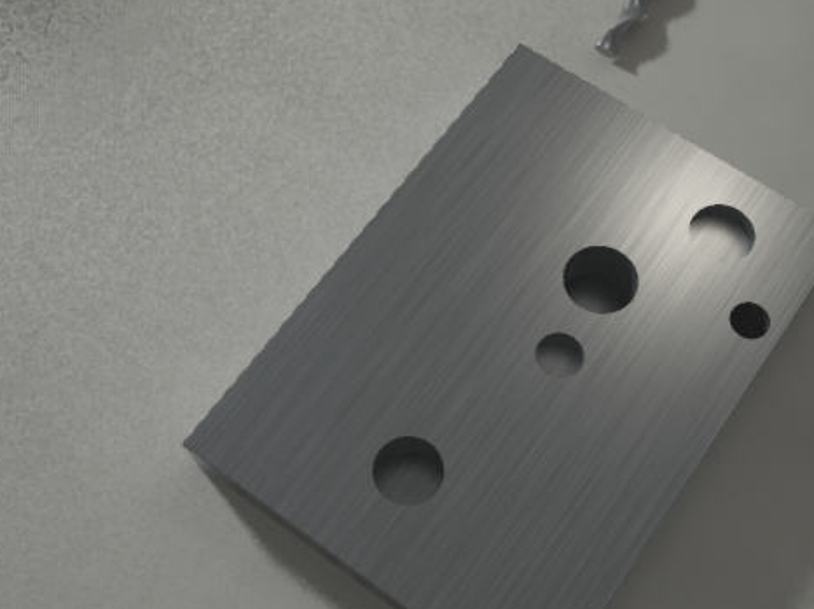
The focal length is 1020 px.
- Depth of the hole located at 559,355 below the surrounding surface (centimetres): 0.9
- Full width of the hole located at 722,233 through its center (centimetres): 2.4
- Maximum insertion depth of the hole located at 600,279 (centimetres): 2.3
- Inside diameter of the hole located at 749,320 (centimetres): 1.4
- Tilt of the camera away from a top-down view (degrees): 25
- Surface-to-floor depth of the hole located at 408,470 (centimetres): 1.9
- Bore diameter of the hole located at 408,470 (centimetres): 2.4
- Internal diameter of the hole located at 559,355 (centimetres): 1.7
